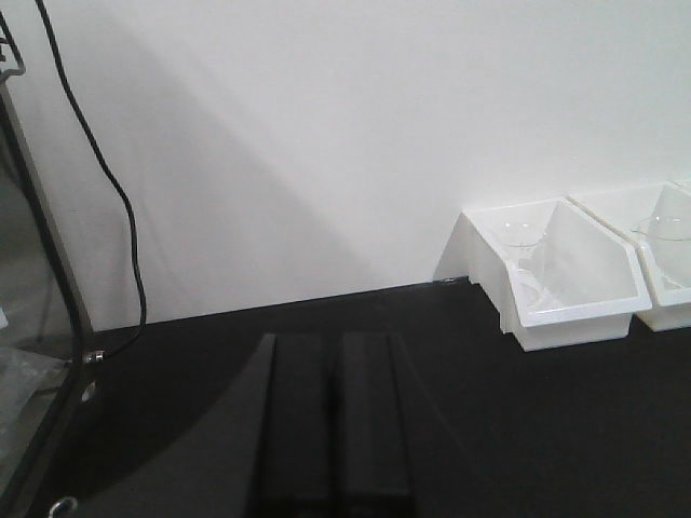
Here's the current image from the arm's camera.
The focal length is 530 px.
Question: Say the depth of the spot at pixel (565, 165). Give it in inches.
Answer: Its depth is about 30.8 in.

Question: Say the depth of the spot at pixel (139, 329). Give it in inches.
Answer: Its depth is about 28.1 in.

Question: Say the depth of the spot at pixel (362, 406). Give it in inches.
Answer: Its depth is about 3.3 in.

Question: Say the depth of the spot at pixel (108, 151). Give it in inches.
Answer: Its depth is about 28.7 in.

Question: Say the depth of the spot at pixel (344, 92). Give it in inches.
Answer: Its depth is about 28.4 in.

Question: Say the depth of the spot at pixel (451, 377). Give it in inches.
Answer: Its depth is about 24.6 in.

